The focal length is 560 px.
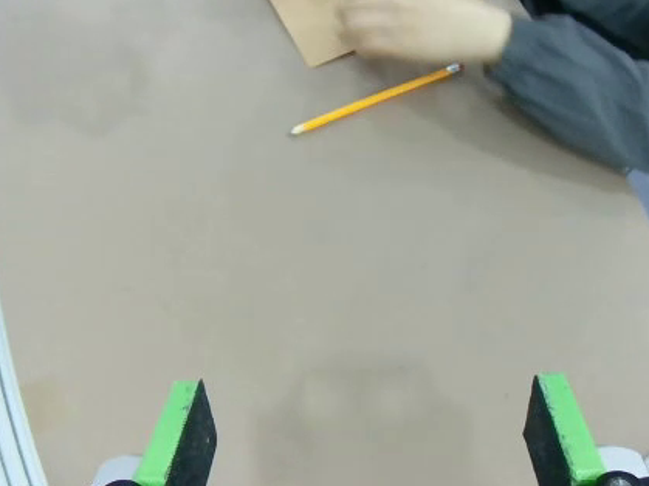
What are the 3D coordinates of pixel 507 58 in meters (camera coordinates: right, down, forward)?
(0.151, -0.156, 0.437)

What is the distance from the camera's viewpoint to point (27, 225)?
480mm

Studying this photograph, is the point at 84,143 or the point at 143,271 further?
the point at 84,143

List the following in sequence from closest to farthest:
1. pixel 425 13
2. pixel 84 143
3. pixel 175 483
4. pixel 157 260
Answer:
pixel 175 483 → pixel 425 13 → pixel 157 260 → pixel 84 143

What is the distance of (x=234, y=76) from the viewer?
52.1 centimetres

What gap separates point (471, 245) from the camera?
1.530 ft

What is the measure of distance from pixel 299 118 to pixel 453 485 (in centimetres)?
34.3

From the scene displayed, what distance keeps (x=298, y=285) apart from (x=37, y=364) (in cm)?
24.2

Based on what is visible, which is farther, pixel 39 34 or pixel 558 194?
pixel 39 34

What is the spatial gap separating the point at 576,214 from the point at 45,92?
0.539m

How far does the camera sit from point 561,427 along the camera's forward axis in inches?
4.14

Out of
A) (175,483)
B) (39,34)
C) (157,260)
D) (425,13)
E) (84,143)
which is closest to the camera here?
(175,483)

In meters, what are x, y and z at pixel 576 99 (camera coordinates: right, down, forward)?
(0.209, -0.120, 0.426)

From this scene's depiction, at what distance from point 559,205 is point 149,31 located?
44.4 centimetres

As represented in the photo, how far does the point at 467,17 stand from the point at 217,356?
13.67 inches

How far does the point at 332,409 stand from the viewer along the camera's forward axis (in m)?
0.428

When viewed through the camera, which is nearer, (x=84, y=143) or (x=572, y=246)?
(x=572, y=246)

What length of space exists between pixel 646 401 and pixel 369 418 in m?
0.243

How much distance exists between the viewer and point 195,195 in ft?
1.590

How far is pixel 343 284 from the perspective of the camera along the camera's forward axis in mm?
458

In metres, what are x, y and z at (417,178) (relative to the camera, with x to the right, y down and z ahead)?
(0.081, -0.056, 0.486)

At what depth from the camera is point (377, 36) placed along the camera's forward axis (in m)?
0.454

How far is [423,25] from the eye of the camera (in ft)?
1.448
